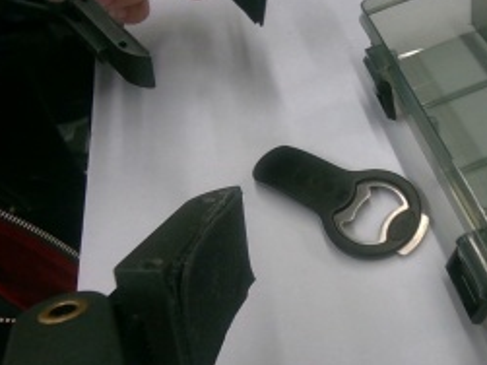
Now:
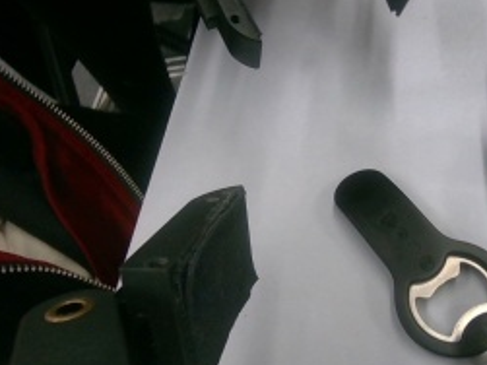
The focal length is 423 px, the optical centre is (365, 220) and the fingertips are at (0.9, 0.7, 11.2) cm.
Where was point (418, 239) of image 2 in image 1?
[330, 180]
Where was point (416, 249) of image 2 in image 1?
[330, 187]
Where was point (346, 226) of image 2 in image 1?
[269, 193]
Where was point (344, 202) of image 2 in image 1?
[263, 176]
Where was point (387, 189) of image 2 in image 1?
[295, 154]
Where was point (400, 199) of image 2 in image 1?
[308, 158]
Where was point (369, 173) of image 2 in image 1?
[278, 149]
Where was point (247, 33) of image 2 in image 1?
[136, 53]
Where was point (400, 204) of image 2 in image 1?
[309, 162]
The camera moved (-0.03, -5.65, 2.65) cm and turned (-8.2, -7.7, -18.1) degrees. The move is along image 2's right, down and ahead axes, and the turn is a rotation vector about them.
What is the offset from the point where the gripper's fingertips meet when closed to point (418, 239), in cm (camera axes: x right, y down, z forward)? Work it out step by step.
Match in image 1: (330, 180)
Lens distortion: small
Without the rotation = (330, 180) rotated by (8.2, 7.7, 18.1) degrees = (410, 118)
Disparity in y = 118 − 239 = -121 px
Pixels from centre = 118 − 220 = -102 px
Depth = (focal length × move down − pixels from centre × move ahead) / disparity = (423 × (-5.65) − (-102) × 2.65) / (-121) = (-2389.95 − (-270.3)) / (-121) = -2119.65 / (-121) = 17.5 cm
Right of the camera = (x − centre x) × depth / focal length = (418 − 365) × 17.5 / 423 = 2.2 cm
Down from the camera = (y − centre y) × depth / focal length = (239 − 220) × 17.5 / 423 = 0.8 cm
Offset = (right, down, depth) − fingertips = (2.2, 0.8, 17.5) − (0.9, 0.7, 11.2) = (1.3, 0.1, 6.3) cm
Would the fingertips close on that exact spot? no
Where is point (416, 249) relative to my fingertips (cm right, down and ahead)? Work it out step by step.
Match in image 1: (330, 187)
Lens distortion: small
Without the rotation = (330, 187) rotated by (8.2, 7.7, 18.1) degrees = (408, 125)
Disparity in y = 125 − 249 = -124 px
Pixels from centre = 125 − 220 = -95 px
Depth = (focal length × move down − pixels from centre × move ahead) / disparity = (423 × (-5.65) − (-95) × 2.65) / (-124) = (-2389.95 − (-251.75)) / (-124) = -2138.2 / (-124) = 17.2 cm
Right of the camera = (x − centre x) × depth / focal length = (416 − 365) × 17.2 / 423 = 2.1 cm
Down from the camera = (y − centre y) × depth / focal length = (249 − 220) × 17.2 / 423 = 1.2 cm
Offset = (right, down, depth) − fingertips = (2.1, 1.2, 17.2) − (0.9, 0.7, 11.2) = (1.2, 0.5, 6.0) cm
Would the fingertips close on that exact spot? no
